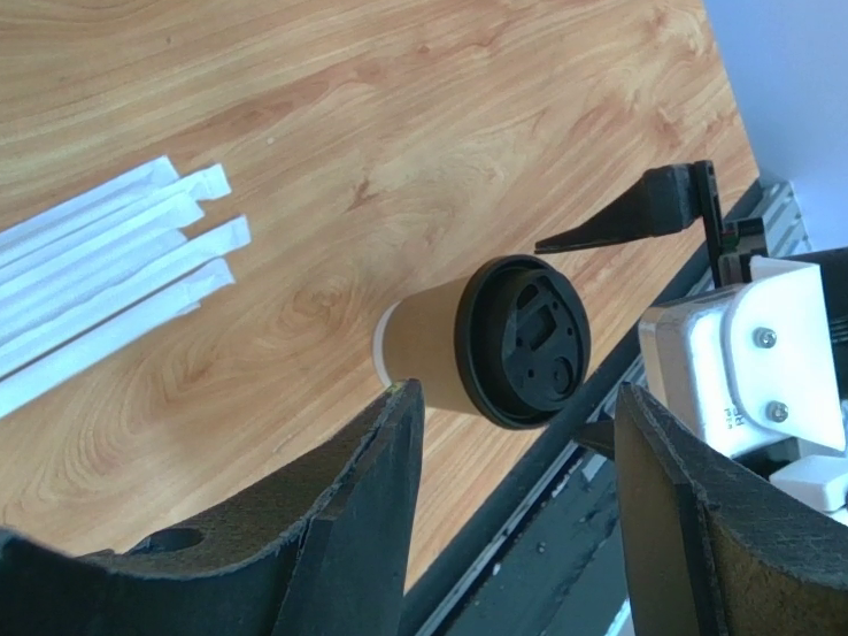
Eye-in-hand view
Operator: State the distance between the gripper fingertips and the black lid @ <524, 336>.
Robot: 21.5 centimetres
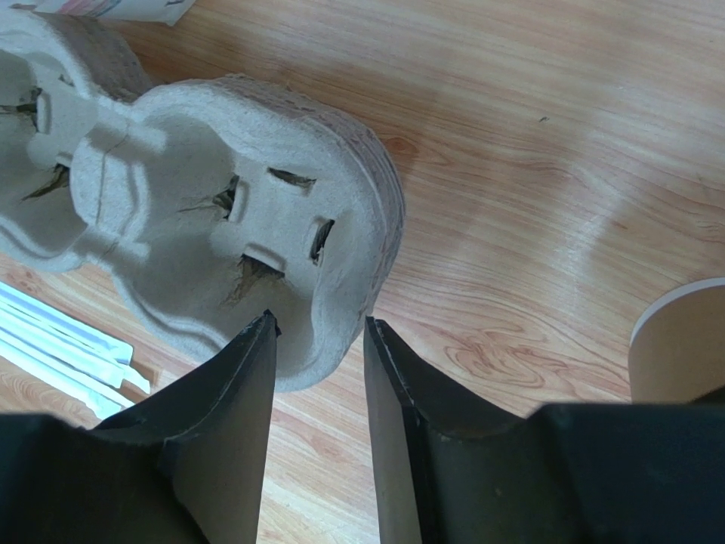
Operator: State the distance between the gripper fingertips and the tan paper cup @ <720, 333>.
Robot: 12.1 centimetres
